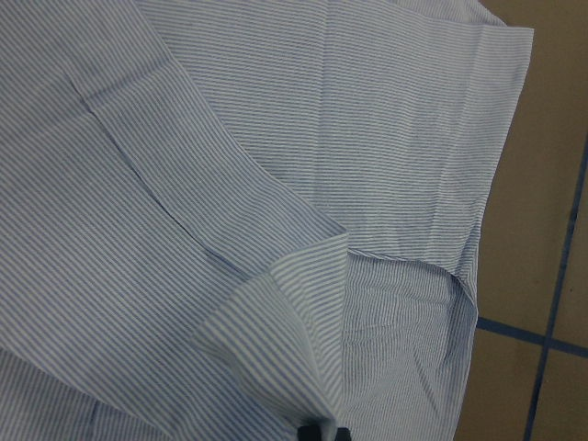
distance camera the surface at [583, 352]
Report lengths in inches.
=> 18 inches.
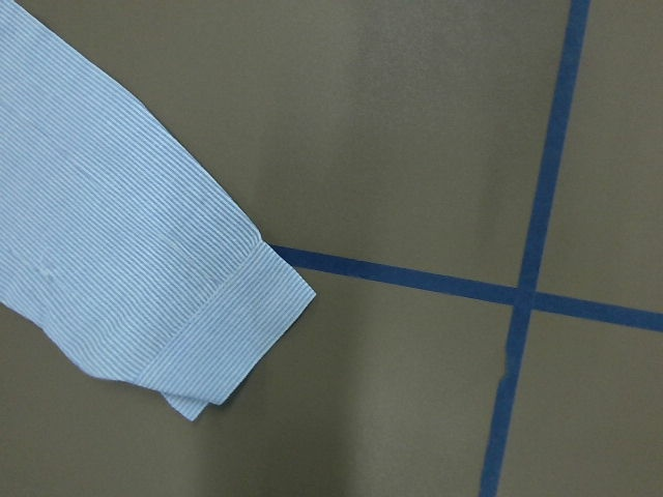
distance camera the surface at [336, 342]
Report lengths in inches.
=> 11 inches.
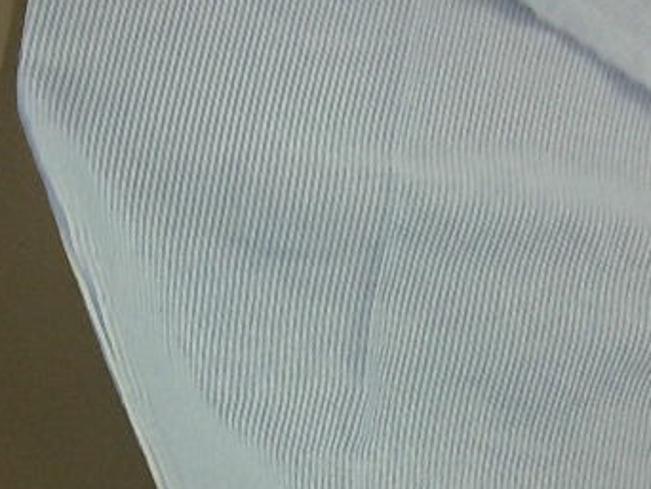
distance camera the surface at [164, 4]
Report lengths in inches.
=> 12 inches.
